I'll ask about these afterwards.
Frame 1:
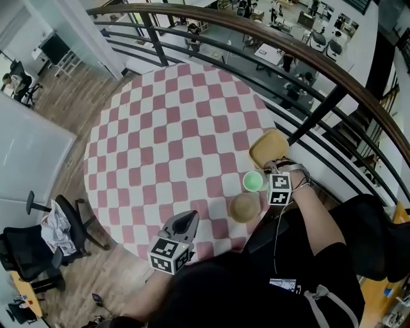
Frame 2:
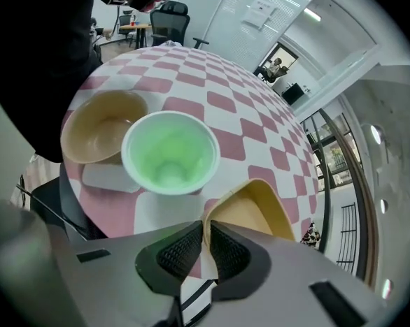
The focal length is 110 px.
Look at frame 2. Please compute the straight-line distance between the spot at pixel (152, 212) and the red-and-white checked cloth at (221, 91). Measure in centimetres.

around 33.6 centimetres

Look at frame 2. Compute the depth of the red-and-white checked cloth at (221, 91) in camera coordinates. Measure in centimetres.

around 27.4 centimetres

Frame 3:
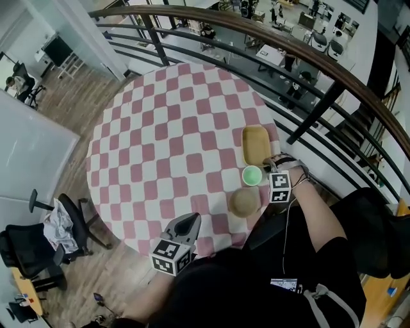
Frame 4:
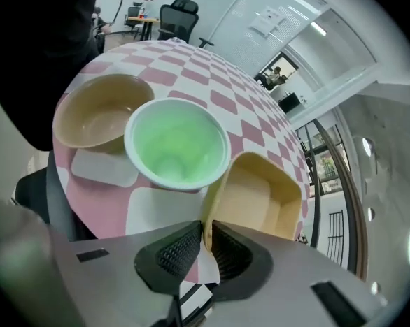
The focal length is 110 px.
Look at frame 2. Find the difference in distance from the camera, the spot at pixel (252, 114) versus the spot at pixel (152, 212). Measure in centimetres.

around 16.7 centimetres

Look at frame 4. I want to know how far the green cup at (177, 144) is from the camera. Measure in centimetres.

around 11.6 centimetres

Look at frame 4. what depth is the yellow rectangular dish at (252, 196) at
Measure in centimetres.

around 14.8 centimetres

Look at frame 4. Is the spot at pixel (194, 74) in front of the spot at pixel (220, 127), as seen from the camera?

no

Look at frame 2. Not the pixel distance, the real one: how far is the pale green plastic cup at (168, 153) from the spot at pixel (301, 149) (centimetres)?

around 49.7 centimetres

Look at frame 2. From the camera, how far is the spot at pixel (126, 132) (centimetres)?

around 13.3 centimetres

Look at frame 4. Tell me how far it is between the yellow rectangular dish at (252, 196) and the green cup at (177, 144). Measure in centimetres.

around 13.2 centimetres

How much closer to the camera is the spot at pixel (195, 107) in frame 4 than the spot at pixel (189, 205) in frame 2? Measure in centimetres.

5.0 centimetres

